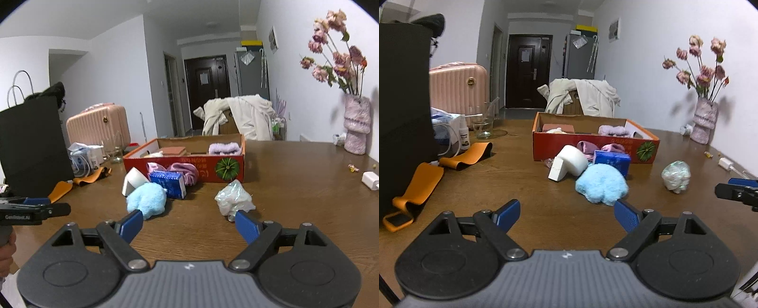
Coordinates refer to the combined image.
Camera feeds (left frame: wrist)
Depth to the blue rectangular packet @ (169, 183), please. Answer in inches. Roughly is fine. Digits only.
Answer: 14
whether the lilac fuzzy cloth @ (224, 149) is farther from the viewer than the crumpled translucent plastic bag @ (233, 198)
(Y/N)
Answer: Y
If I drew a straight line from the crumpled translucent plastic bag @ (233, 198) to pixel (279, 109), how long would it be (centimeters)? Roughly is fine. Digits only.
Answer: 234
